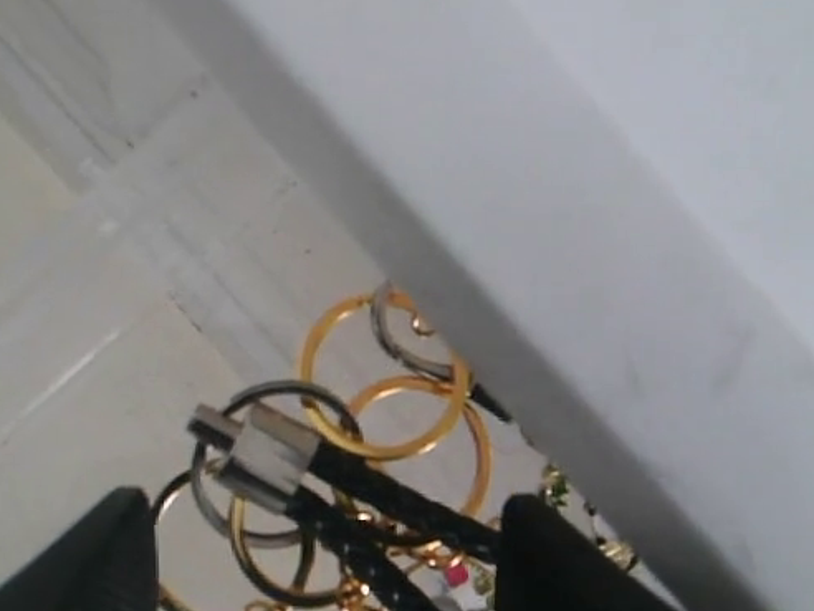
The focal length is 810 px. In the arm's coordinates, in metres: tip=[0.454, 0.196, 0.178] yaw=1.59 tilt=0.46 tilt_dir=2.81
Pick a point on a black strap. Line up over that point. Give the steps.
Black strap: at (381, 499)
Spot straight below the gripper: (321, 536)
Offset right in the image ~ 0.009 m
Offset up in the image ~ 0.006 m
Image right, in the arm's axes = (cos(yaw), sin(yaw)) = (cos(1.59), sin(1.59)) = (-0.019, 1.000)
Image up, in the arm's axes = (-sin(yaw), cos(yaw)) = (-1.000, -0.019)
Move = offset right * image right + offset up * image up = 0.009 * (-0.019, 1.000) + 0.006 * (-1.000, -0.019) = (-0.006, 0.009) m
New position = tip + move = (0.454, 0.196) + (-0.006, 0.009) = (0.448, 0.205) m
Length of the move = sqrt((-0.006)**2 + 0.009**2) = 0.011 m
Lined up before moving (within 0.02 m)? 0.011 < 0.02, so yes
